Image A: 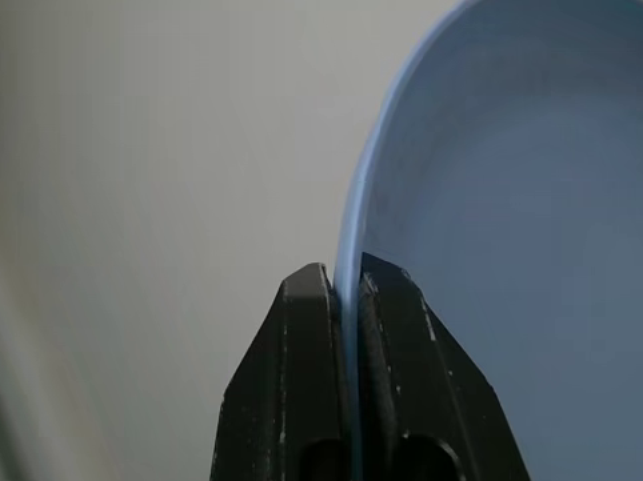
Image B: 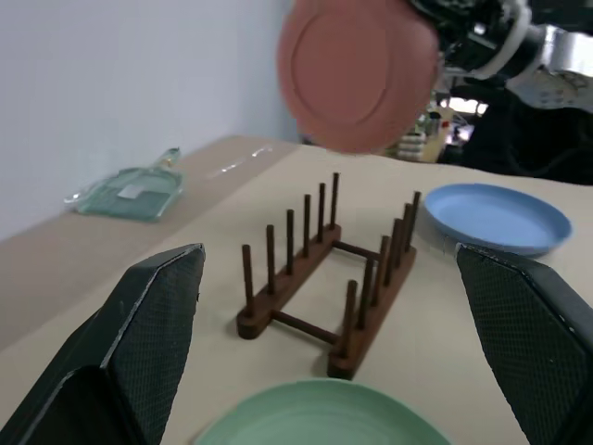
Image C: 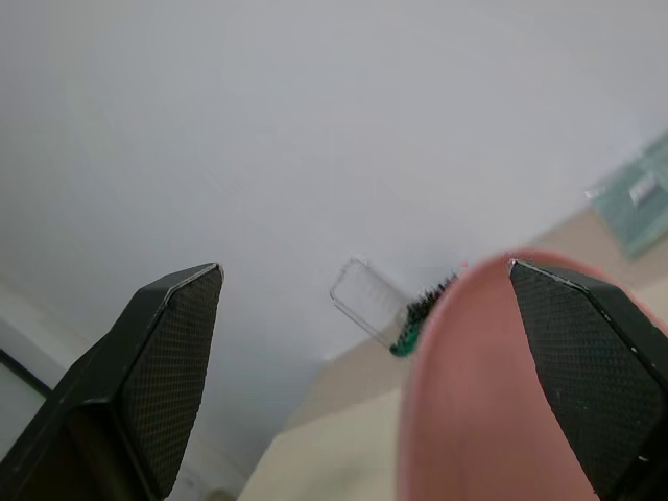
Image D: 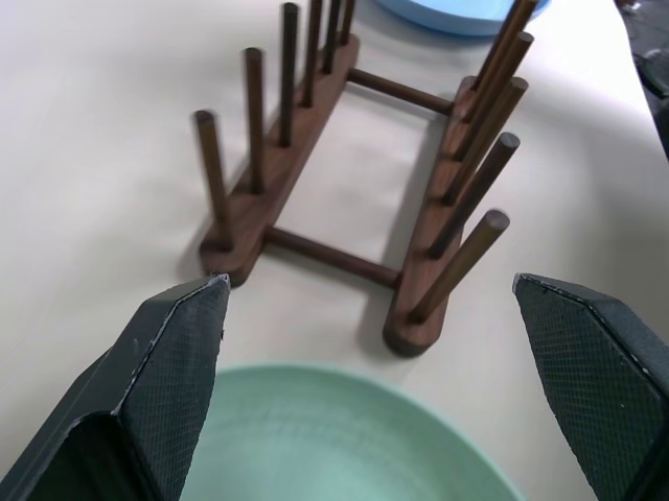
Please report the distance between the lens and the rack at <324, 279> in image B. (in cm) 41.1 centimeters
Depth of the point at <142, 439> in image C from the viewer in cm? 6.1 centimeters
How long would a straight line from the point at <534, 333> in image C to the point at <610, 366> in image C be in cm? 2.6 centimeters
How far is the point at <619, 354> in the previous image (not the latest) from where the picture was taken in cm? 6.5 centimeters
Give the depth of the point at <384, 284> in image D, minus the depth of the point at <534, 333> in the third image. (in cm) 11.1 centimeters
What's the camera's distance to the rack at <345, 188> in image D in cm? 24.0 centimeters
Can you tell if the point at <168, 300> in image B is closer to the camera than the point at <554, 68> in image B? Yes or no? yes
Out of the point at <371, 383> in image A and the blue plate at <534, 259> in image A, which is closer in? the point at <371, 383> in image A
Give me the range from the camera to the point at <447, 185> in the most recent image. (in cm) 23.3 centimeters
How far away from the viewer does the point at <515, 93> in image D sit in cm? 16.2 centimeters
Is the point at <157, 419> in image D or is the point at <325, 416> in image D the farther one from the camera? the point at <325, 416> in image D
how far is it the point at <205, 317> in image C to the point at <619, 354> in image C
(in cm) 7.7 centimeters
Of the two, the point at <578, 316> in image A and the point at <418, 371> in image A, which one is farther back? the point at <578, 316> in image A
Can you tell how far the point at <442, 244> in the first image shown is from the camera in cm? 12.2 centimeters
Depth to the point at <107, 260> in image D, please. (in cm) 19.0 centimeters
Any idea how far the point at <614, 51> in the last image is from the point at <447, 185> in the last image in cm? 29.4 centimeters
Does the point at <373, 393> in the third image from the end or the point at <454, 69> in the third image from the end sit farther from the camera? the point at <454, 69> in the third image from the end
